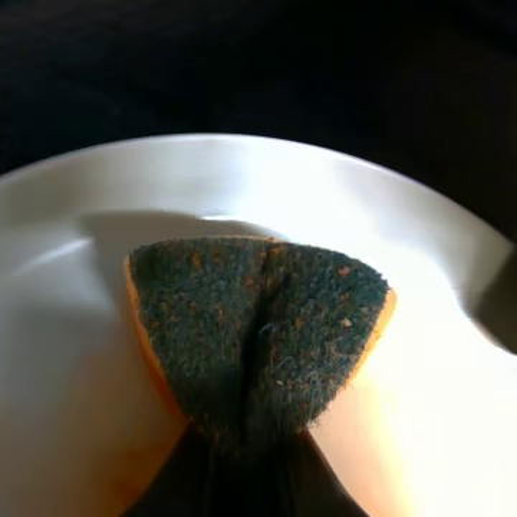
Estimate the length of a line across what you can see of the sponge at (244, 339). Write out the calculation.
Physical size ≈ 4.6 cm
Edge pixels: (147, 358), (391, 312)
Apparent size = √((391 - 147)² + (358 - 312)²) = 248 px
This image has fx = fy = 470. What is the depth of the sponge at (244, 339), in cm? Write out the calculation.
Depth = focal length · physical size / apparent size = 470 · 4.6 / 248 = 8.7 cm
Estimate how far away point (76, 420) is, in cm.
9.9
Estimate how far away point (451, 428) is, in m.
0.109
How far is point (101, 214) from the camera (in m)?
0.108
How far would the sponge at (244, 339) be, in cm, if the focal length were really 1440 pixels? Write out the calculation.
Depth = focal length · physical size / apparent size = 1440 · 4.6 / 248 = 26.7 cm
